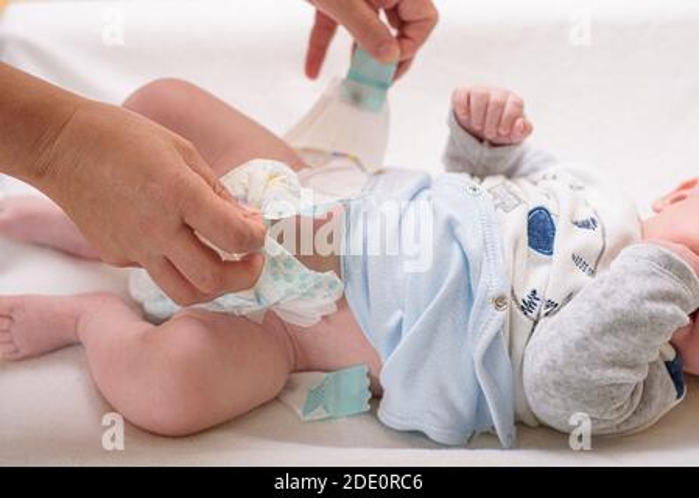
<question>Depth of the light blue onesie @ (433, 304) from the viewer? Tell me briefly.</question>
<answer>Around 788 mm.</answer>
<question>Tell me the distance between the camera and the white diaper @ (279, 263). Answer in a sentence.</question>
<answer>Its depth is about 802 mm.</answer>
